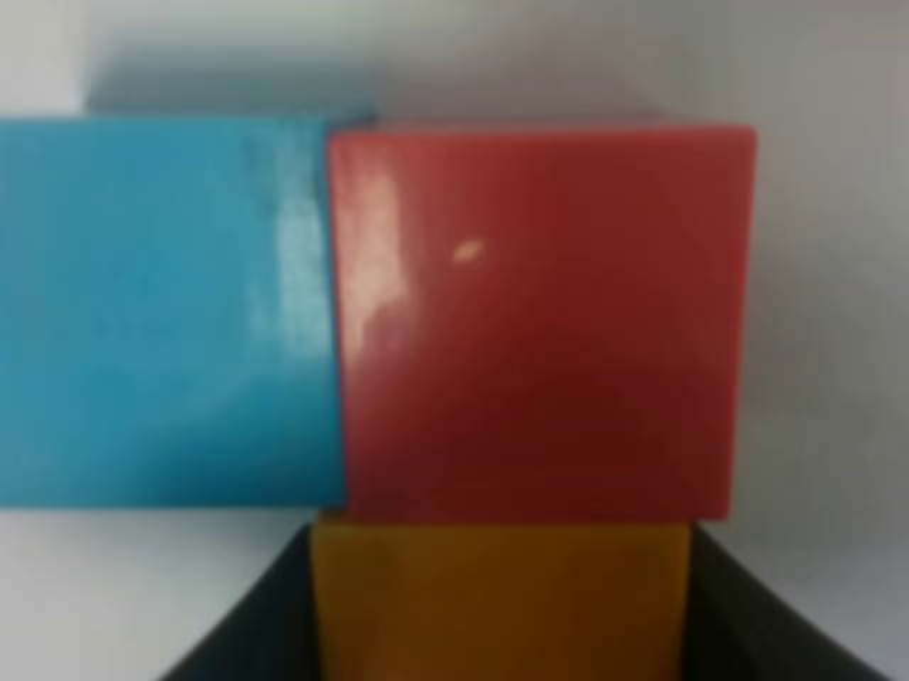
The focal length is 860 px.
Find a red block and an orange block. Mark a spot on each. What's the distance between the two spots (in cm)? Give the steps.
Red block: at (541, 283), depth ≈ 9.9 cm
Orange block: at (452, 602), depth ≈ 10.6 cm
Offset in the image plane ≈ 4.0 cm
Depth offset = 10.6 - 9.9 = 0.7 cm
Distance = sqrt(offset in the image plane^2 + depth offset^2) = sqrt(4.0^2 + 0.7^2) = 4.1 cm
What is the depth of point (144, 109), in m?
0.13
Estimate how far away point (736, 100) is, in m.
0.13
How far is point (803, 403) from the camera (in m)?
0.14
